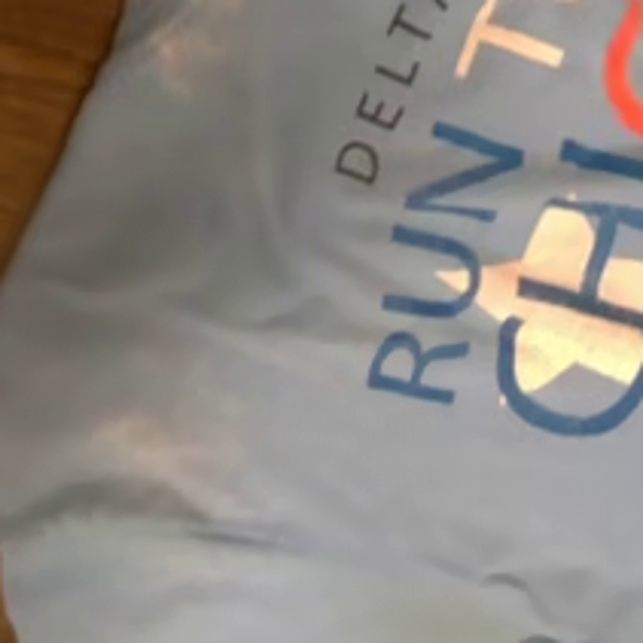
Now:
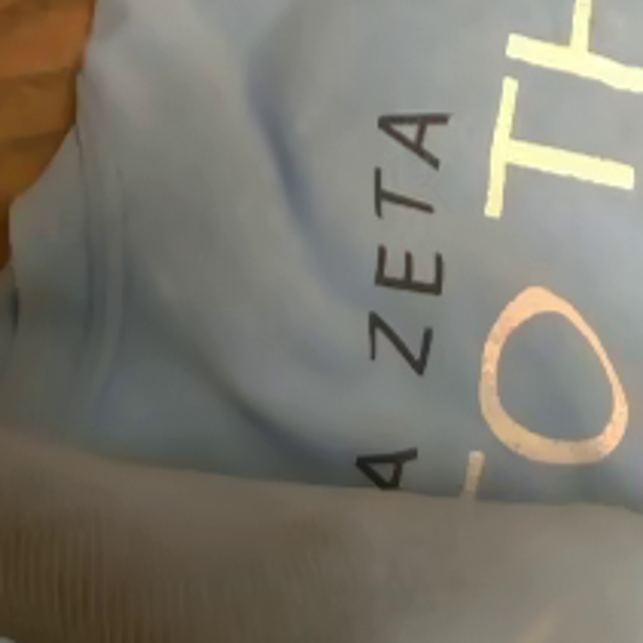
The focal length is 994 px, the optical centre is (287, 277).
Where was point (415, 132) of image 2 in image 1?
out of view
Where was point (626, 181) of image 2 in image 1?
out of view
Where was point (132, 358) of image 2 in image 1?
out of view
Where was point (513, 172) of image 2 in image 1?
out of view
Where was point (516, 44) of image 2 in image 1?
out of view
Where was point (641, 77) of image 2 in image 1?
out of view
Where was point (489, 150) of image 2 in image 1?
out of view
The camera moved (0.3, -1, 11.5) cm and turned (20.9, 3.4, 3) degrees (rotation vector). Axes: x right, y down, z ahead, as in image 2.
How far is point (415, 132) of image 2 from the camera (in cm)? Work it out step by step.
In image 1: out of view, so can't triangulate
Estimated depth ≈ 20.9 cm
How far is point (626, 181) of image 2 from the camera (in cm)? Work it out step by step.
In image 1: out of view, so can't triangulate
Estimated depth ≈ 21.5 cm
